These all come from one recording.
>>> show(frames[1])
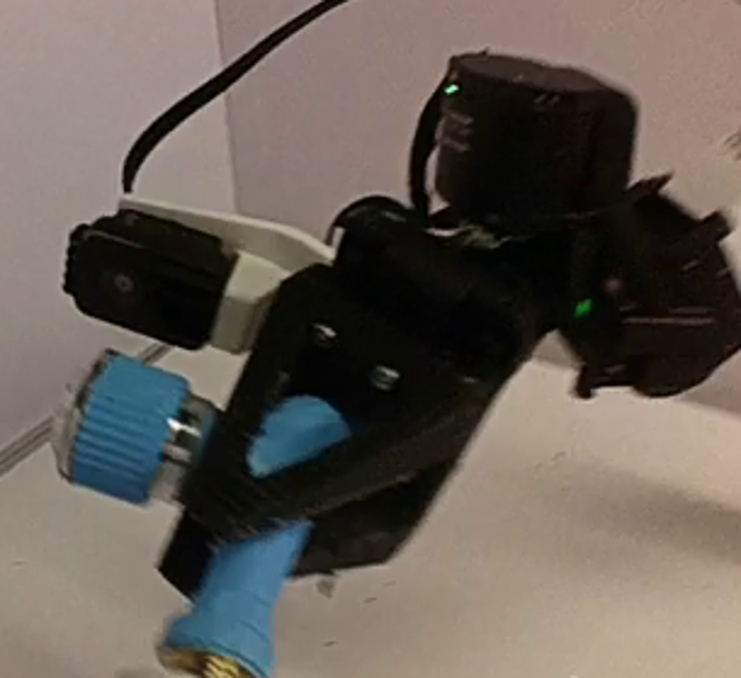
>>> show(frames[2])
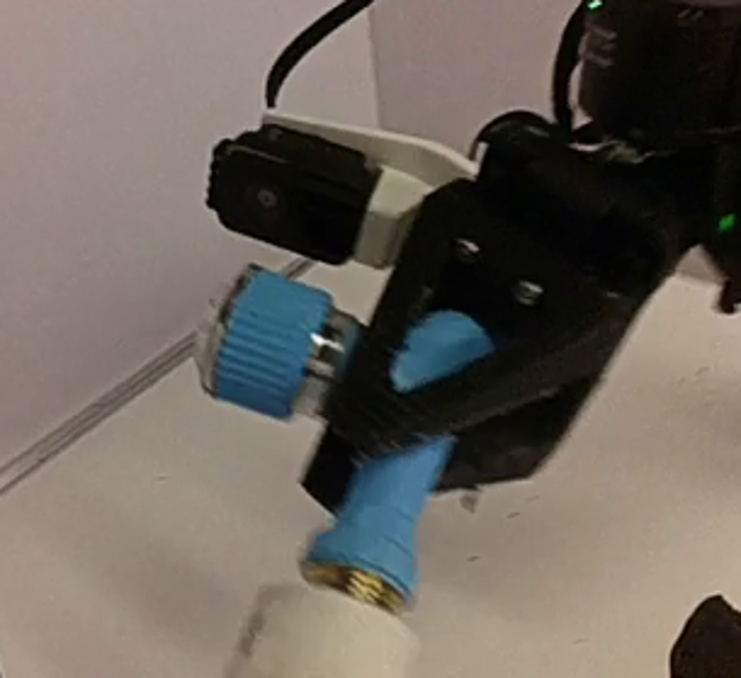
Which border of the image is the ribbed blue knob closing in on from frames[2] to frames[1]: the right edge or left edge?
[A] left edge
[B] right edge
A
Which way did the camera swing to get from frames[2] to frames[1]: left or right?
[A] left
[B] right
B
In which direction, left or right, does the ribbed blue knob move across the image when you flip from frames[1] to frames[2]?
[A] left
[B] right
B
